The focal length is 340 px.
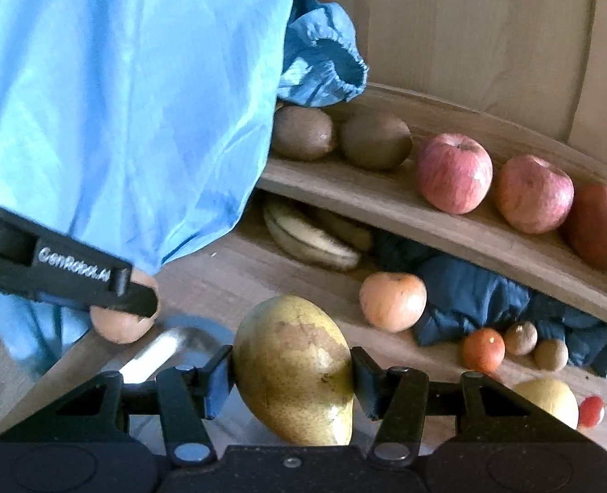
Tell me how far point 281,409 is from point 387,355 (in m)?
0.14

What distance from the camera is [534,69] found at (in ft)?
0.71

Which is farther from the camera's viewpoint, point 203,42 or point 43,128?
point 203,42

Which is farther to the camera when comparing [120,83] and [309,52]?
[309,52]

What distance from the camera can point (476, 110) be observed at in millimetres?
257

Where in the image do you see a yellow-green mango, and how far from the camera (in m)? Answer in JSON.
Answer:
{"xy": [295, 368], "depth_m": 0.108}

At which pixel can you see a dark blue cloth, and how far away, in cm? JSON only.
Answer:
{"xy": [470, 295], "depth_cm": 22.4}

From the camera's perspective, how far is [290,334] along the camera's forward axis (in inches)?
4.50

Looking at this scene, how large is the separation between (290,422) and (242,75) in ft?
0.77

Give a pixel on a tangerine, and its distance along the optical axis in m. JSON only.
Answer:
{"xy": [484, 349], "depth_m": 0.201}

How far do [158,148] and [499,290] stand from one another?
0.28 m

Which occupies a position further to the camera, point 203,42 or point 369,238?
point 369,238

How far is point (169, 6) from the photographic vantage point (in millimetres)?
194

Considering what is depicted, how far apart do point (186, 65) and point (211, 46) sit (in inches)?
0.98

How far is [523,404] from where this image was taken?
0.210ft

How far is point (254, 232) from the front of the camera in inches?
12.89

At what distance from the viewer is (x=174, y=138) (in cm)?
24.0

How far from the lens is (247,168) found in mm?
273

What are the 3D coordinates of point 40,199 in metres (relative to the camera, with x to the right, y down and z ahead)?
(-0.187, -0.038, 0.188)

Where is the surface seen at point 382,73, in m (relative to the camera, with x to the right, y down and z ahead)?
(0.077, -0.168, 0.293)

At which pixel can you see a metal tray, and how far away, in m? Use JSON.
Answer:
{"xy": [179, 345], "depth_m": 0.217}
